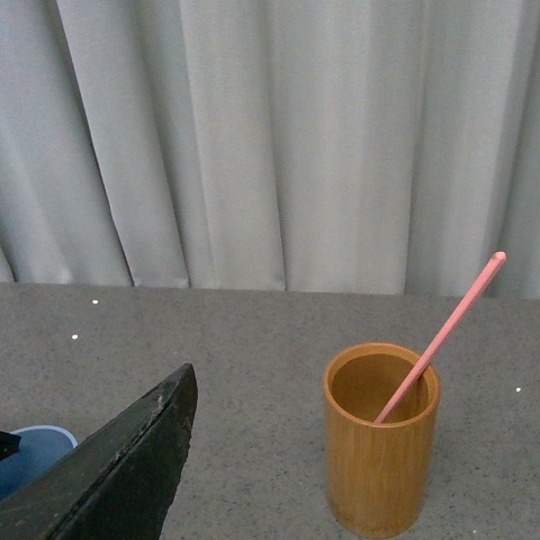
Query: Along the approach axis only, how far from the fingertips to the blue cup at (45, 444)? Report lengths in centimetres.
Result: 13.0 centimetres
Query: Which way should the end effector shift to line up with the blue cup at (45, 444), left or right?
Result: left
